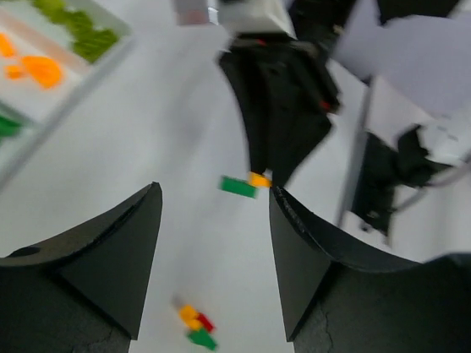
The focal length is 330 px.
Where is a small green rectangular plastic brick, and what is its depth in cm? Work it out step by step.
Position in the image: (234, 186)
Edges: (220, 182), (256, 191)
Span in pixels = √((256 − 220)² + (191 − 182)²) = 37 px
Real span ≈ 3.2 cm
Depth = focal length × real span ÷ span in pixels = 330 × 3.2 ÷ 37 = 28.5 cm
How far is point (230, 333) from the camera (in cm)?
41.0
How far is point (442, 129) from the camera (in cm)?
48.5
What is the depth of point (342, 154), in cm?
64.1
